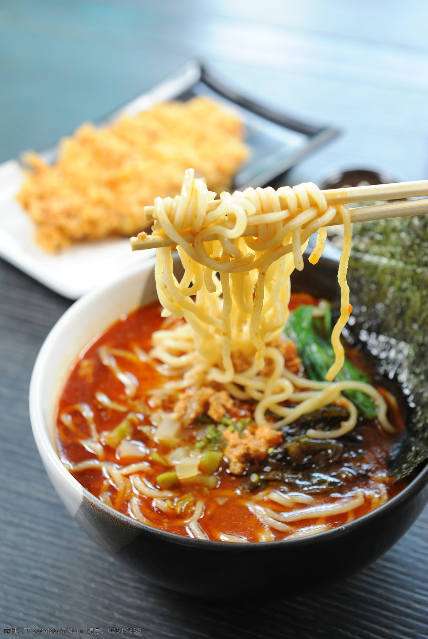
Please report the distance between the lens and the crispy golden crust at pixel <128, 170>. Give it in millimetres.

Maybe 625 mm.

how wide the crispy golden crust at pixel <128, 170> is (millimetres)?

My estimate is 75 mm.

